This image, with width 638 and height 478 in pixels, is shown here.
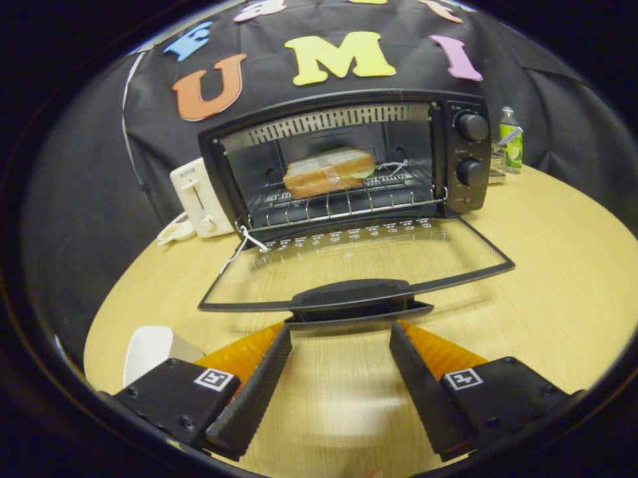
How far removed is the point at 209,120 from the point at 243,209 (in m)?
0.652

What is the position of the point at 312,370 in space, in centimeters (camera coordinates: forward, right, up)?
(13.8, -0.8, -11.5)

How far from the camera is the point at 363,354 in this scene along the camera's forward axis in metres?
0.142

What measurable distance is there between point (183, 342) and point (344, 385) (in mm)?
137

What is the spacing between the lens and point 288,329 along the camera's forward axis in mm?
140

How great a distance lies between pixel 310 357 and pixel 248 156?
30.3 cm

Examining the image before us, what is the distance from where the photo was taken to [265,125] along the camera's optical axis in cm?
20.3

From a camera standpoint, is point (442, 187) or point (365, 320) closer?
point (365, 320)

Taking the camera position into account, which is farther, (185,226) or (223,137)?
(185,226)

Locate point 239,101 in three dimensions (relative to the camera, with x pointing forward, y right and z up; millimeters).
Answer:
(580, -296, 552)

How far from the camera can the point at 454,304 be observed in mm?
156

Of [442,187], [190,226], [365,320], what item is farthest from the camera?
[190,226]

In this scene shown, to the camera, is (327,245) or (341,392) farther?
(327,245)

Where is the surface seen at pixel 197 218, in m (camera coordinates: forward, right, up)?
(0.363, -0.229, 0.045)

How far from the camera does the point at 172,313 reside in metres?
0.234

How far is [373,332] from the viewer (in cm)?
15.6

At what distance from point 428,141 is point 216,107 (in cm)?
75.8

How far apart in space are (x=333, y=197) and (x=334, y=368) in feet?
0.710

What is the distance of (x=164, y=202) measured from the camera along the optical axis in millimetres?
776

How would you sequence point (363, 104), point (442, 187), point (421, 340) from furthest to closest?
1. point (442, 187)
2. point (363, 104)
3. point (421, 340)

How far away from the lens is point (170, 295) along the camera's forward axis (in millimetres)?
272

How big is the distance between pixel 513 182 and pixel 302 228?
45.3 cm

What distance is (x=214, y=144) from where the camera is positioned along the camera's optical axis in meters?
0.211
